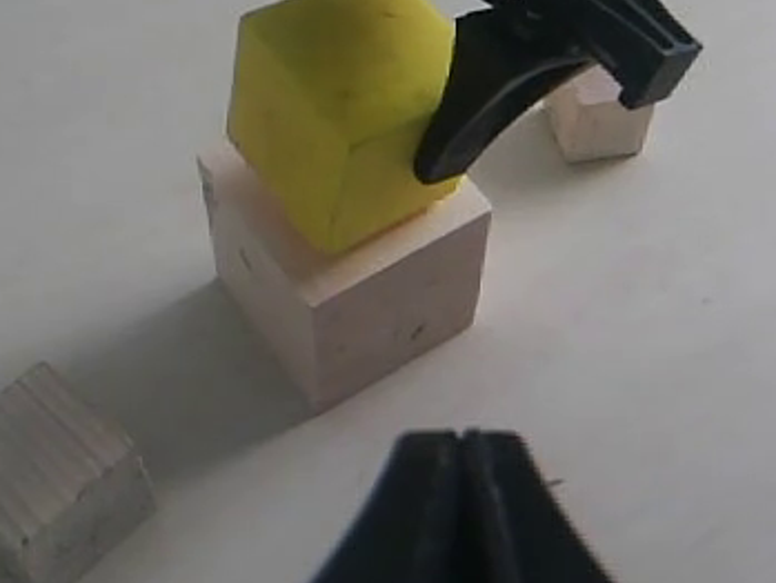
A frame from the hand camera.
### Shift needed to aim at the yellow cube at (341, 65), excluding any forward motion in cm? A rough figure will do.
Left by 4 cm, up by 0 cm

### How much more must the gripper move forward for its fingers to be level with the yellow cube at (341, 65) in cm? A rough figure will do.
22 cm

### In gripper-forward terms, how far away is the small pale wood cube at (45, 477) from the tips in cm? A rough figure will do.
20 cm

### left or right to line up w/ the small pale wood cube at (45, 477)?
Left

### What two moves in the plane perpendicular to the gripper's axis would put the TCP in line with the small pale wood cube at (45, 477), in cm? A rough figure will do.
Left by 13 cm, down by 13 cm

